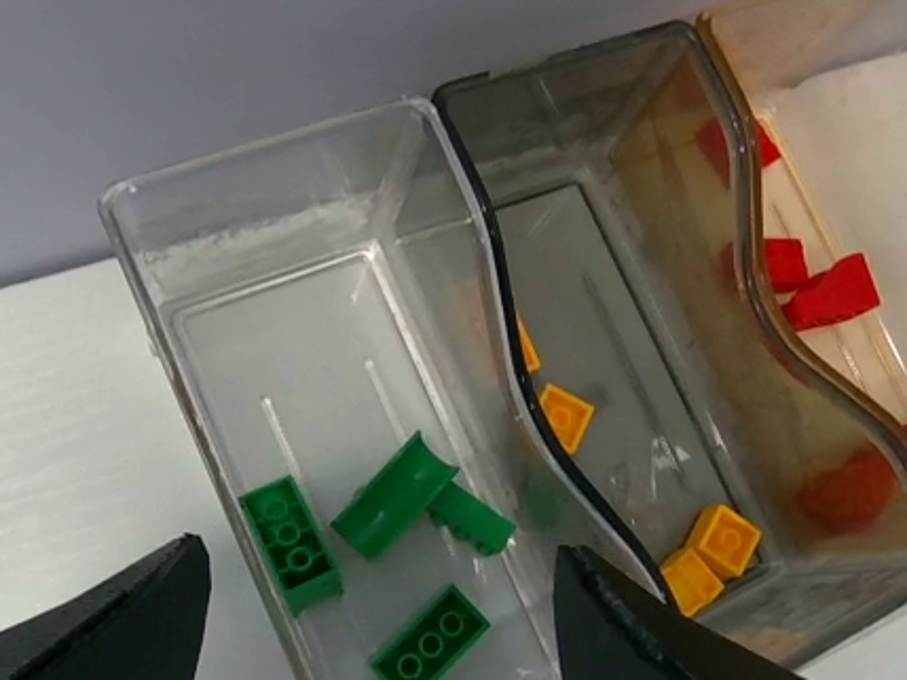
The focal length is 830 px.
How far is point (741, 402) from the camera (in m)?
0.260
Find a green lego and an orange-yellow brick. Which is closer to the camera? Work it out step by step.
Green lego: at (275, 507), depth ≈ 22.3 cm
Orange-yellow brick: at (726, 539), depth ≈ 25.0 cm
Compare the depths: 22.3 < 25.0
Closer to the camera: green lego
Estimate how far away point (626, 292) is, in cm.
27.1
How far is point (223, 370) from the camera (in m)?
0.239
